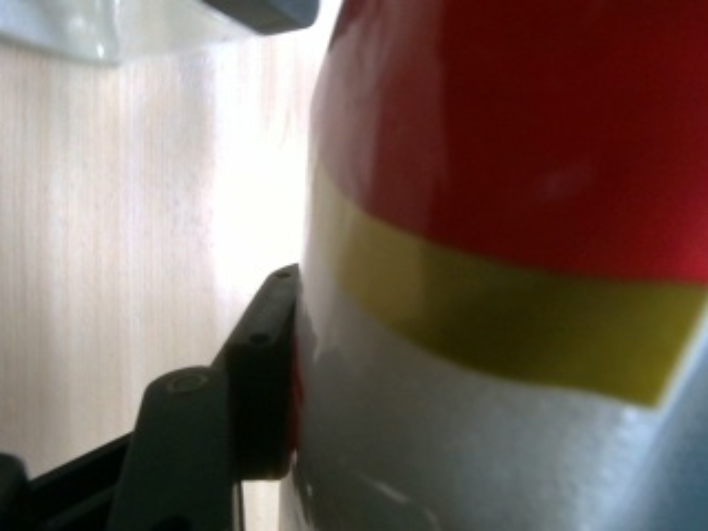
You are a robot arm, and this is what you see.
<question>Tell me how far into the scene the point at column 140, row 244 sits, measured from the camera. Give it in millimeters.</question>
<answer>200 millimeters</answer>
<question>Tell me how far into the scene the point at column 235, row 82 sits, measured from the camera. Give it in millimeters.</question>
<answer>247 millimeters</answer>
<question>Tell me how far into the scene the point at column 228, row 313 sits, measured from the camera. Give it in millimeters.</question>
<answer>260 millimeters</answer>
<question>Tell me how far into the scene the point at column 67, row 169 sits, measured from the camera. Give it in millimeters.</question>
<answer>168 millimeters</answer>
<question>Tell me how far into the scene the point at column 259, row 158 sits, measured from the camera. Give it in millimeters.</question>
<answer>273 millimeters</answer>
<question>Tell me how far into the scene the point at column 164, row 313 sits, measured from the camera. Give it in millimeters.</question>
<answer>216 millimeters</answer>
